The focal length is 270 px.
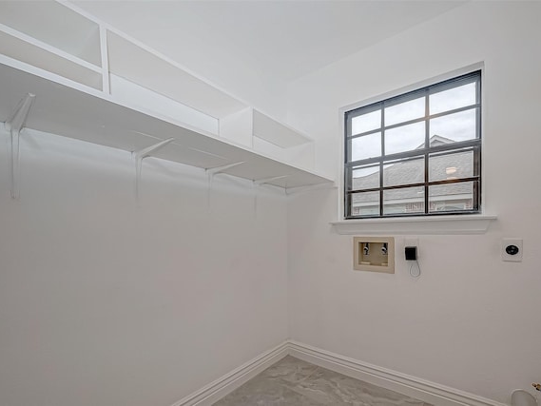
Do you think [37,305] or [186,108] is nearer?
[37,305]

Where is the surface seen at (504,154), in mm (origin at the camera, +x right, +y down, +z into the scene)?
(1459, -302, 1656)

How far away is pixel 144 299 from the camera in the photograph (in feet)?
5.28

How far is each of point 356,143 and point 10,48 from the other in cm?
222

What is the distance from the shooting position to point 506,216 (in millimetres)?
1631

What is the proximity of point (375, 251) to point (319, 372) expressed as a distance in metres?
1.11

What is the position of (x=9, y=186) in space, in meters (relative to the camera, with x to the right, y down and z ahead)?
(-1.11, -0.07, 1.21)

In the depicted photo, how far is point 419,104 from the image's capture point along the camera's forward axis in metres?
2.10

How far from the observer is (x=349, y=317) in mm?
2263

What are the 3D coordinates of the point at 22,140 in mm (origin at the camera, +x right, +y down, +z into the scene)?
(-1094, -277, 1248)

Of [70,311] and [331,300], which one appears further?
[331,300]

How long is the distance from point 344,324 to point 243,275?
3.11 ft

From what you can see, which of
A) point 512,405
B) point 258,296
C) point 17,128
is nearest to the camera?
point 17,128

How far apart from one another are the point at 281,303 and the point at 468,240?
163 cm

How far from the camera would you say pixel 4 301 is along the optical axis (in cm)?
118

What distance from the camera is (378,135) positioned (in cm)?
228

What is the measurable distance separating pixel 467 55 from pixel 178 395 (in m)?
2.93

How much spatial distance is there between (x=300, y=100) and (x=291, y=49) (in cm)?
50

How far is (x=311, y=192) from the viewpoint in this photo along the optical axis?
2.56 metres

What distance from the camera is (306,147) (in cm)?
261

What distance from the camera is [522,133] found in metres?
1.61

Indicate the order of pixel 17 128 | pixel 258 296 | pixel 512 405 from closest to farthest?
pixel 17 128 → pixel 512 405 → pixel 258 296

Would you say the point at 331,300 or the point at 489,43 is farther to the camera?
the point at 331,300
